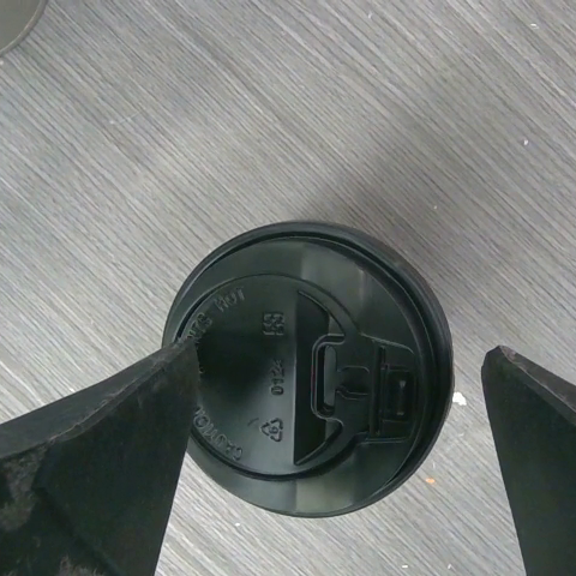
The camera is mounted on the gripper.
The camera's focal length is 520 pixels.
Can you tell how far the black lid at x=309, y=312 is from the camera (centimeters)?
Relative to the camera, the black lid at x=309, y=312 sits at a depth of 14.3 cm.
Tell me the sideways distance I'd have to cover to line up with the black lid at x=309, y=312. I need it in centimeters.
Measured left/right from the fingertips, the black lid at x=309, y=312 sits 0.8 cm left.
